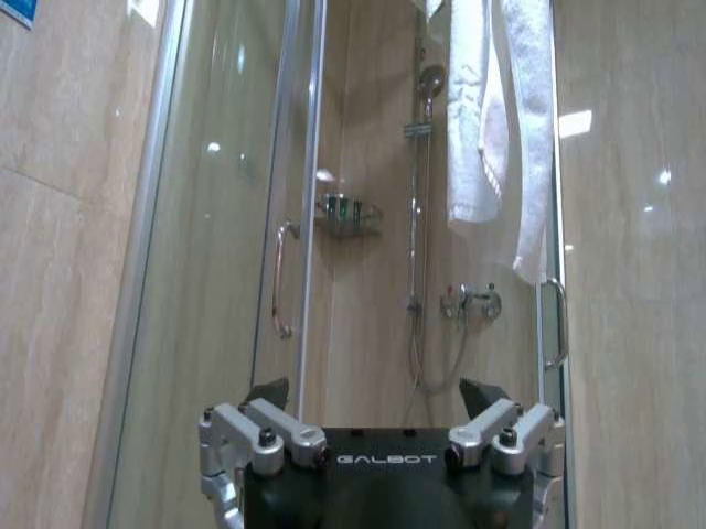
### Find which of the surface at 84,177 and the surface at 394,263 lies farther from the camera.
surface at 394,263

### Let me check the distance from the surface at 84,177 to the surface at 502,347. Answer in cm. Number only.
112.6

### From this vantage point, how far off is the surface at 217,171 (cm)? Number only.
70.5

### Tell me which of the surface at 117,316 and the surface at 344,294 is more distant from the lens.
surface at 344,294

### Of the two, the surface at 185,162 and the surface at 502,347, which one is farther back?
surface at 502,347

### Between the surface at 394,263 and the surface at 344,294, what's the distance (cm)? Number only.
23.0

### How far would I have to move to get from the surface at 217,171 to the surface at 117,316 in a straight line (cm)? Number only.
30.4

